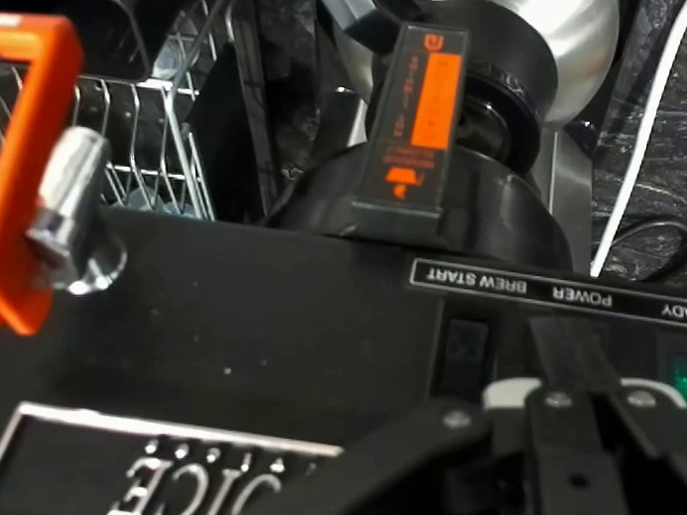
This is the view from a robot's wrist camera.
i need the depth for the surface at 645,445
(A) 0.401 m
(B) 0.107 m
(C) 0.207 m
B

The surface at 96,292 — depth?
(A) 0.074 m
(B) 0.120 m
(C) 0.193 m
C

How far from the camera would you say the surface at 417,377 is?
(A) 0.176 m
(B) 0.325 m
A

